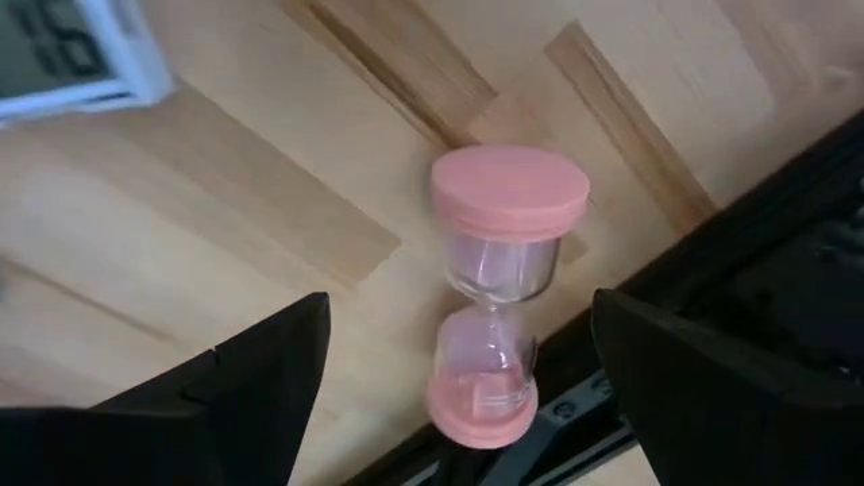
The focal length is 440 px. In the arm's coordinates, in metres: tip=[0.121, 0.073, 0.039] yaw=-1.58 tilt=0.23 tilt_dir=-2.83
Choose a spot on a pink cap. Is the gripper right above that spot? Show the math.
Pink cap: at (508, 188)
Spot straight below the gripper: (461, 265)
Offset right in the image ≈ 0.012 m
Offset up in the image ≈ 0.023 m
Image right, in the arm's axes = (cos(yaw), sin(yaw)) = (cos(-1.58), sin(-1.58)) = (-0.009, -1.000)
Image up, in the arm's axes = (-sin(yaw), cos(yaw)) = (1.000, -0.009)
Move = offset right · image right + offset up · image up = 0.012 · (-0.009, -1.000) + 0.023 · (1.000, -0.009) = (0.023, -0.012) m
New position = tip + move = (0.121, 0.073) + (0.023, -0.012) = (0.144, 0.061) m
Distance to move = √(0.023² + (-0.012)²) = 0.026 m
Lined up (within 0.02 m)? 0.026 ≥ 0.02, so no
